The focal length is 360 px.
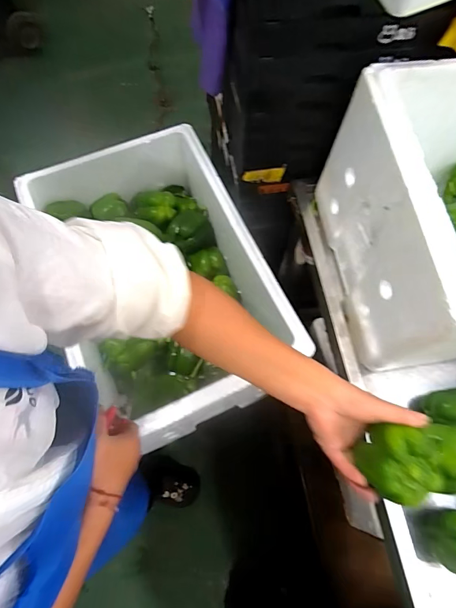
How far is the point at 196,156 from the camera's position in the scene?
71.5cm

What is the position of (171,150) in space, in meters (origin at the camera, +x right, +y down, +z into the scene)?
(-0.112, -0.306, 0.741)

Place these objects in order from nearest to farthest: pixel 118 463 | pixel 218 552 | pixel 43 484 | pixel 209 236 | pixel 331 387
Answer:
pixel 43 484 < pixel 331 387 < pixel 118 463 < pixel 209 236 < pixel 218 552

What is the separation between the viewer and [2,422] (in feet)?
0.73

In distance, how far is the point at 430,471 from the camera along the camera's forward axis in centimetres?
34.8

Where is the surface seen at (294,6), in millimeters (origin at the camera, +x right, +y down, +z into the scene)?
(80, -356, 449)

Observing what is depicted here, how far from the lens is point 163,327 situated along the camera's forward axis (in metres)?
0.36

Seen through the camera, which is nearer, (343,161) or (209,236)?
(343,161)

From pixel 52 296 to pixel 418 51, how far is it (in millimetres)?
557

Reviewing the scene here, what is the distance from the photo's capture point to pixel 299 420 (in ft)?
4.12

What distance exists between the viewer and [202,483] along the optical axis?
1.21m

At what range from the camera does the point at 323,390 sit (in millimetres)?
364

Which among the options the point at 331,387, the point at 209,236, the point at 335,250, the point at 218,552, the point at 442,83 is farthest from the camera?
the point at 218,552

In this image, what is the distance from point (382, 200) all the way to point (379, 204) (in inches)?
0.48

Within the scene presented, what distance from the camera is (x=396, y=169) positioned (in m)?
0.41

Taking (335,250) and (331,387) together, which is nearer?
(331,387)

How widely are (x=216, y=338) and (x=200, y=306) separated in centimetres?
3.8

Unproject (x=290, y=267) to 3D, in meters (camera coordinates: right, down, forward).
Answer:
(0.154, -0.088, 0.891)

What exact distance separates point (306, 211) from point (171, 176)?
0.33 meters

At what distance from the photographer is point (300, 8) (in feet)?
1.49

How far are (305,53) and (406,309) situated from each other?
1.165ft

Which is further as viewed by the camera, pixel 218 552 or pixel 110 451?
pixel 218 552

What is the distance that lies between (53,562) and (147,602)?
42.68 inches
